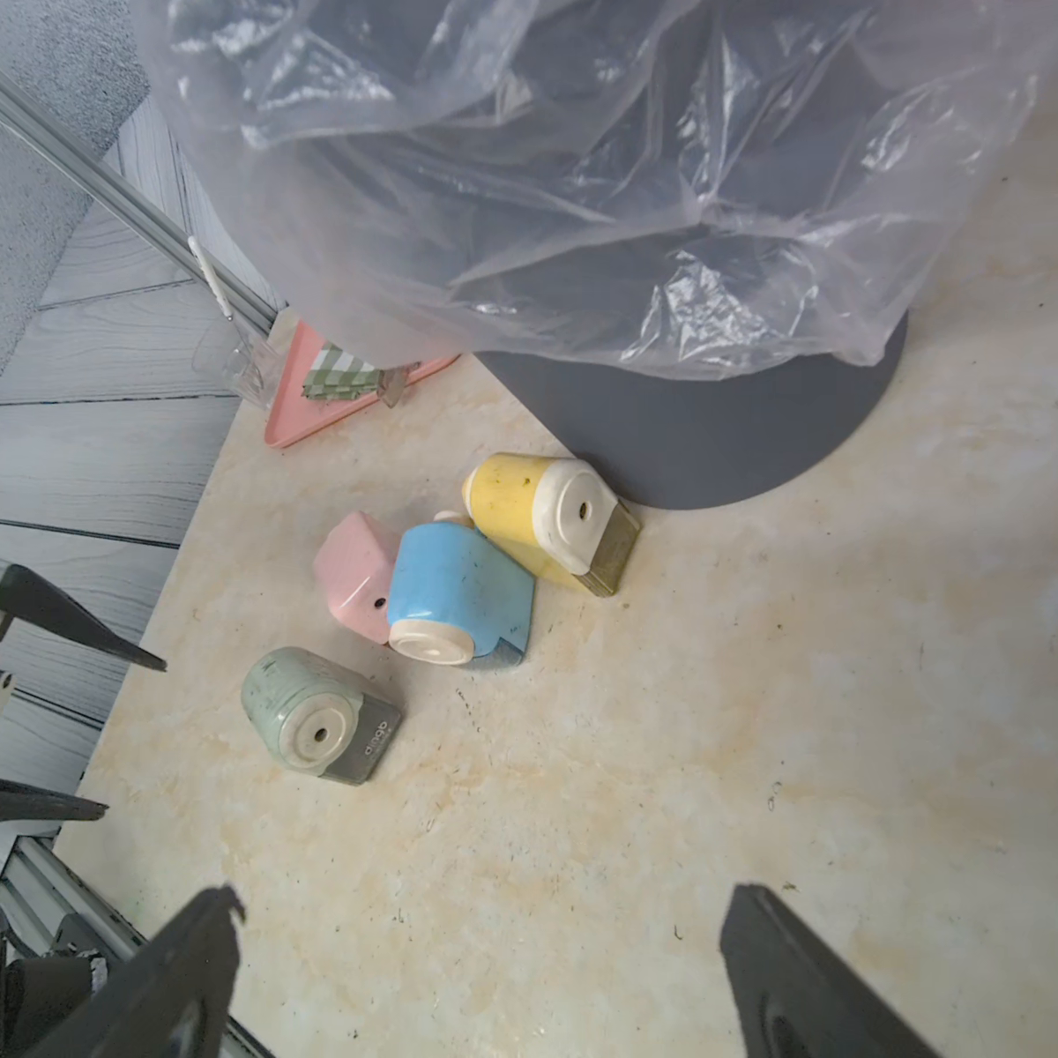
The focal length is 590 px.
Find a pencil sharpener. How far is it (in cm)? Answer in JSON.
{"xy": [324, 721], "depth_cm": 35.5}
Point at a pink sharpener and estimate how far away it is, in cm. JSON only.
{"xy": [359, 553], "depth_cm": 37.3}
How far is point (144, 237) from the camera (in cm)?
77.3
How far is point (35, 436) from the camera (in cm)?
69.7
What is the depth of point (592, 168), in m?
0.129
